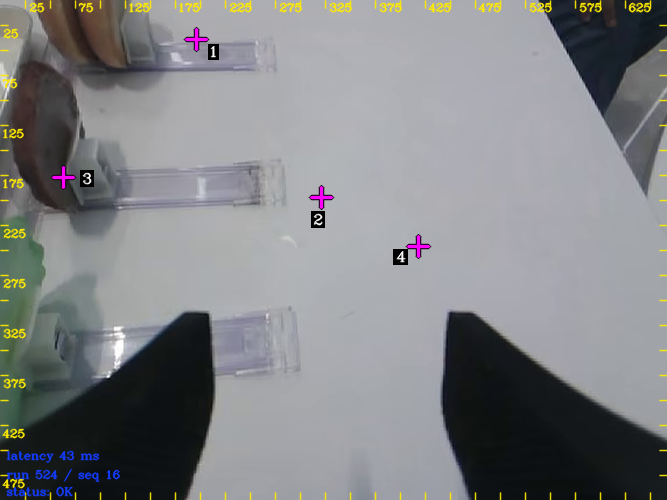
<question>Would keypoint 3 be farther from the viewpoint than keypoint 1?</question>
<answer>No</answer>
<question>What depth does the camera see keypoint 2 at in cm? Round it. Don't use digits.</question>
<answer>Forty-one centimetres</answer>
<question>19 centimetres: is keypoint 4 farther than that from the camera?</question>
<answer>Yes</answer>
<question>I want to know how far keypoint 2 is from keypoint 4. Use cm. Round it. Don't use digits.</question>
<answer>Eight centimetres</answer>
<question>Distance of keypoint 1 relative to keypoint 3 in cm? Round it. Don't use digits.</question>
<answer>Twenty-one centimetres</answer>
